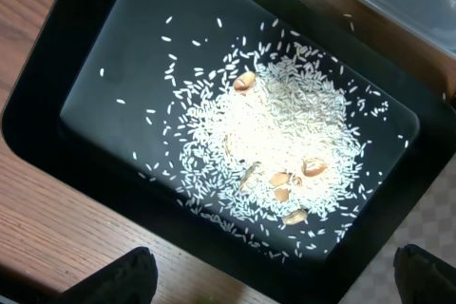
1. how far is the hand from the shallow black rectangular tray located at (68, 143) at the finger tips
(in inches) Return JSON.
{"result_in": 8.7}
